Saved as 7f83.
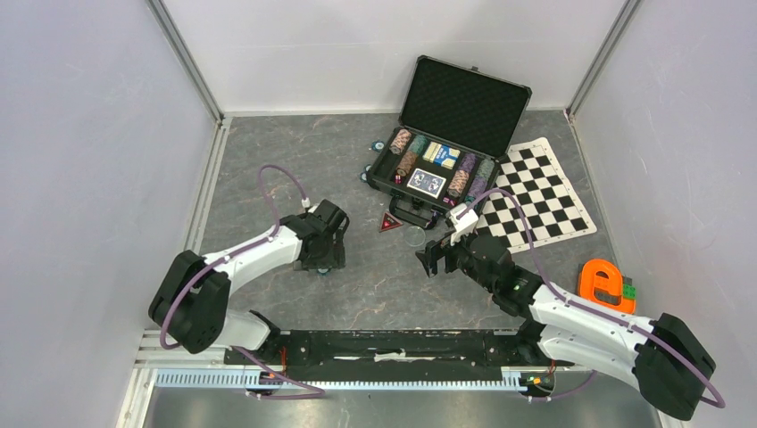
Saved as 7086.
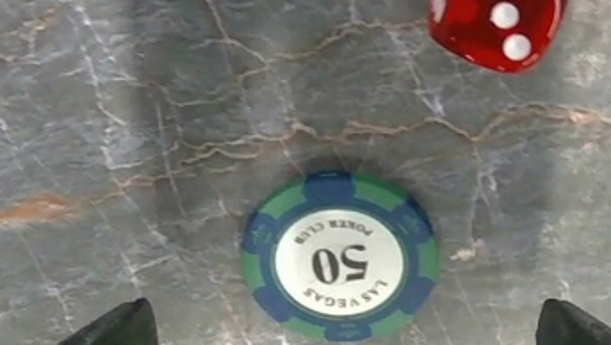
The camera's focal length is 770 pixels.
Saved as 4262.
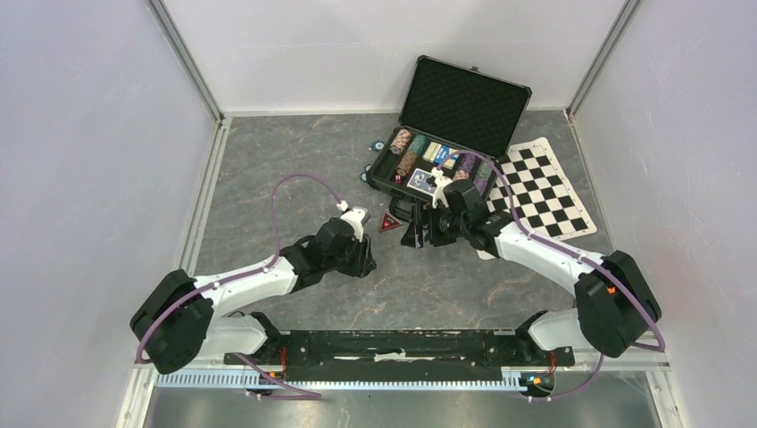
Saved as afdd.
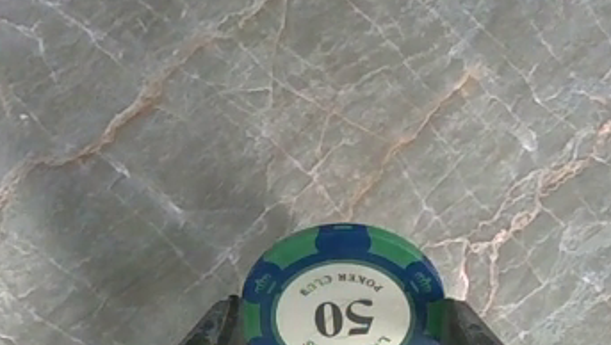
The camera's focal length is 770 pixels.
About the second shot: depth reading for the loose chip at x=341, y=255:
15.5 centimeters
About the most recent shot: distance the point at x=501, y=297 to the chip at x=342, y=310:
7.3 centimeters
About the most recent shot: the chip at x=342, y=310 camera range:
14.4 centimeters
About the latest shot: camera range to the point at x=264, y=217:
18.2 centimeters
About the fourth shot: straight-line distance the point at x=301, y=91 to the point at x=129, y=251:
5.4 centimeters
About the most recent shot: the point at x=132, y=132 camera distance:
17.3 centimeters
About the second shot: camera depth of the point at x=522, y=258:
15.5 centimeters
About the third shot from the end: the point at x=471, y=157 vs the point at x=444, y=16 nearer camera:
The point at x=444, y=16
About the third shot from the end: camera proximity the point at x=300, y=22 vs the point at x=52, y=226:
The point at x=300, y=22
